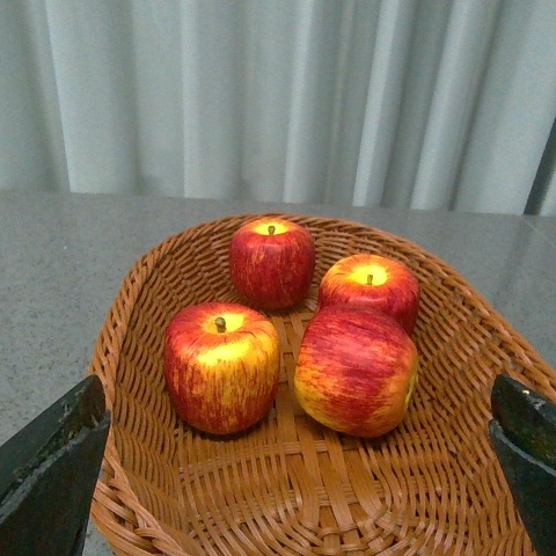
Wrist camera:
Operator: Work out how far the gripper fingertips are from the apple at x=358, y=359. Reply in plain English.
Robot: The straight-line distance between the gripper tips and the apple at x=358, y=359 is 14.5 centimeters.
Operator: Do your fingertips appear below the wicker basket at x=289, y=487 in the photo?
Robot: No.
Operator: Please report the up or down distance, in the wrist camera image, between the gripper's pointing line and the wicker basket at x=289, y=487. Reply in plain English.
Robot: Aligning the fingers with the wicker basket, as seen in the wrist camera, takes a vertical move of 14.1 centimeters down.
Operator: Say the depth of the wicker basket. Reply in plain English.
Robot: The depth of the wicker basket is 23.9 centimeters.
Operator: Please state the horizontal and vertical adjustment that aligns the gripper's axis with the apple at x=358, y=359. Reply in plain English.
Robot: To center the apple at x=358, y=359 on the tool axis, the gripper moves 4.8 centimeters right and 8.2 centimeters down.
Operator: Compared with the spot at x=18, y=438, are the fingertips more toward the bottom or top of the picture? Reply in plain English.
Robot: The fingertips are nearer the top of the picture than the spot at x=18, y=438.
